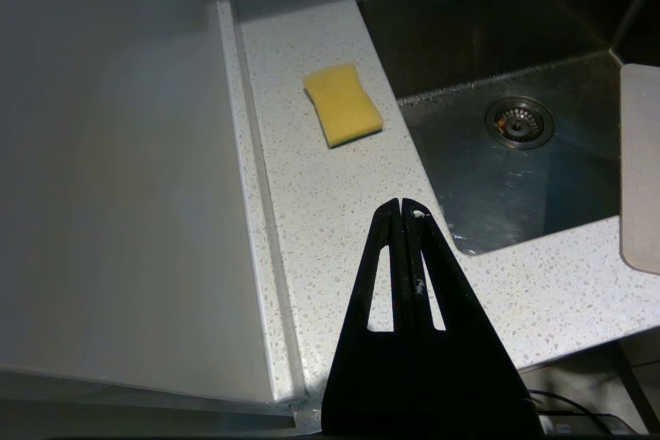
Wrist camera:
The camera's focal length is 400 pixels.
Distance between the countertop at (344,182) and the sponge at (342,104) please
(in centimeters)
8.8 cm
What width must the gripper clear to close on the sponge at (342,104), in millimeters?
58 mm
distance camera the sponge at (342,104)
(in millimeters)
419 mm
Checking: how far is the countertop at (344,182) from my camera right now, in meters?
0.398 m
